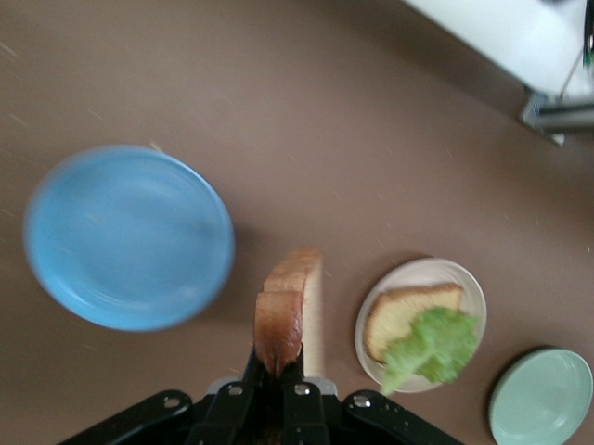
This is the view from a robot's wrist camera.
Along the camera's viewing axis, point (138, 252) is 0.402 meters out.
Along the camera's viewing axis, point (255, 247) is 0.442 meters out.
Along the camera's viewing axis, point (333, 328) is 0.497 meters out.
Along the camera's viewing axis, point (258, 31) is 0.391 meters out.
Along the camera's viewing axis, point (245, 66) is 0.395 meters out.
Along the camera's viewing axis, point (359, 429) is 0.103 meters out.
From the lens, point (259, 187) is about 0.428 meters away.
